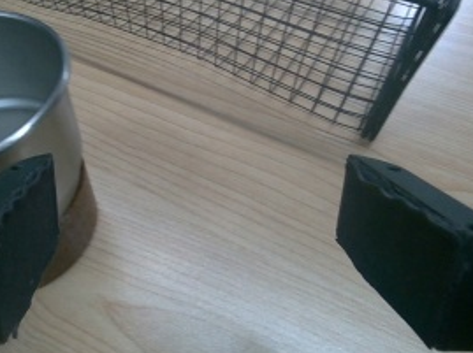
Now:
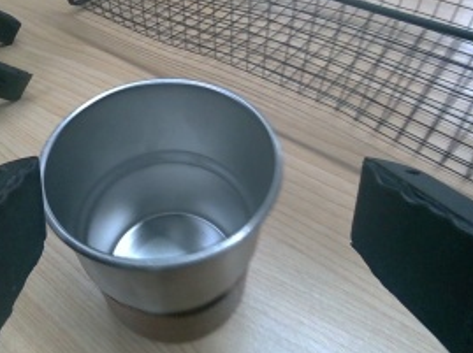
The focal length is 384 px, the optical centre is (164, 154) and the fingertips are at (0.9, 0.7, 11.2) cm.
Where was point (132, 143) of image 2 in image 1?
out of view
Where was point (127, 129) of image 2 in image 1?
out of view
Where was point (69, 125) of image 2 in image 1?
out of view
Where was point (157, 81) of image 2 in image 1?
out of view
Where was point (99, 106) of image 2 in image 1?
out of view
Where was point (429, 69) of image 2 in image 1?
[293, 19]
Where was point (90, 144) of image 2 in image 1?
out of view
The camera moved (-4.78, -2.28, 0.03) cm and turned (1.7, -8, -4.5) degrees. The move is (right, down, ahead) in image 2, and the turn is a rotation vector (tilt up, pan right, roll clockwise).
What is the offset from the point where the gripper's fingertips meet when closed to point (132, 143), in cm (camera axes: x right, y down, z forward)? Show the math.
Match in image 1: out of view, so can't triangulate
Depth by eye: about 16.3 cm
Right of the camera = (x - centre x) * depth / focal length = (132 - 164) * 16.3 / 384 = -1.4 cm
Down from the camera = (y - centre y) * depth / focal length = (143 - 154) * 16.3 / 384 = -0.5 cm
Offset = (right, down, depth) - fingertips = (-1.4, -0.5, 16.3) - (0.9, 0.7, 11.2) = (-2.3, -1.2, 5.1) cm
Would closing now pinch that exact spot? no
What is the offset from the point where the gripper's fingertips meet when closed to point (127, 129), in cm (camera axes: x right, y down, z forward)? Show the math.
Match in image 1: out of view, so can't triangulate
Depth by eye: about 15.9 cm
Right of the camera = (x - centre x) * depth / focal length = (127 - 164) * 15.9 / 384 = -1.5 cm
Down from the camera = (y - centre y) * depth / focal length = (129 - 154) * 15.9 / 384 = -1.0 cm
Offset = (right, down, depth) - fingertips = (-1.5, -1.0, 15.9) - (0.9, 0.7, 11.2) = (-2.4, -1.7, 4.7) cm
Would closing now pinch that exact spot? no
